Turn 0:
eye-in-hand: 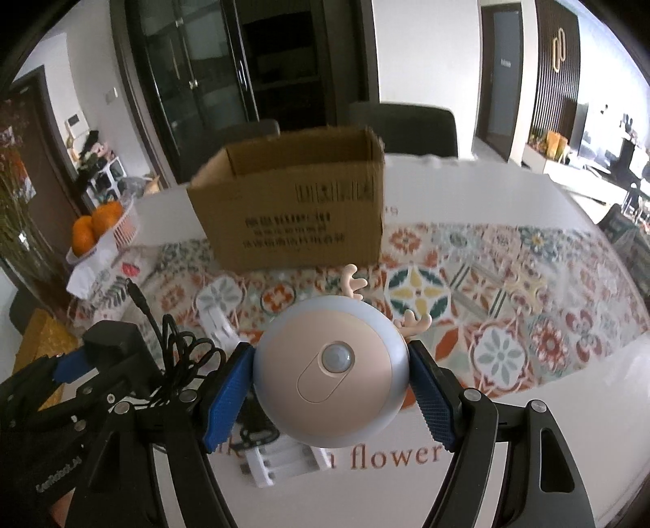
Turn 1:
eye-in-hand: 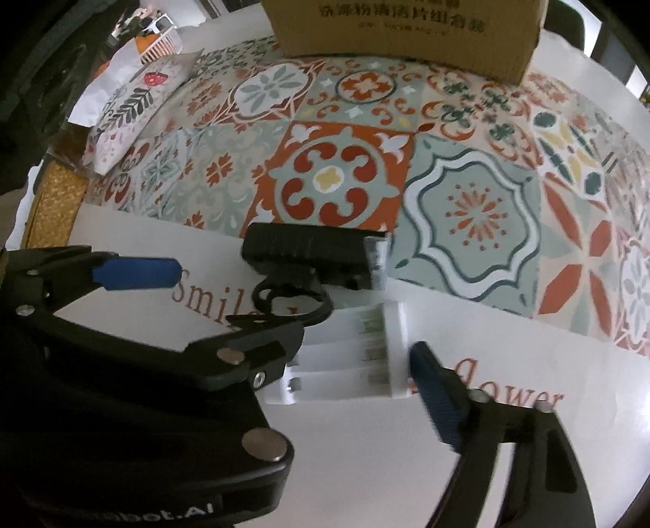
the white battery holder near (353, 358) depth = 11.9 cm
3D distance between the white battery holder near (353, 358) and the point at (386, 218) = 7.7 cm
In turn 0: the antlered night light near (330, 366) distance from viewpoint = 9.2 cm
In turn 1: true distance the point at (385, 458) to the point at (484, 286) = 11.1 cm
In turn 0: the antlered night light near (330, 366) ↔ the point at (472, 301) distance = 27.5 cm
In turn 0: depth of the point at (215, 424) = 6.7 cm
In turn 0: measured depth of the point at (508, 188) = 46.7 cm
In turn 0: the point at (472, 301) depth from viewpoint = 29.2 cm
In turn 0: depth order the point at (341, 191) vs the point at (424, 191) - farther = the point at (424, 191)
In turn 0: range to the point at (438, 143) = 67.4 cm
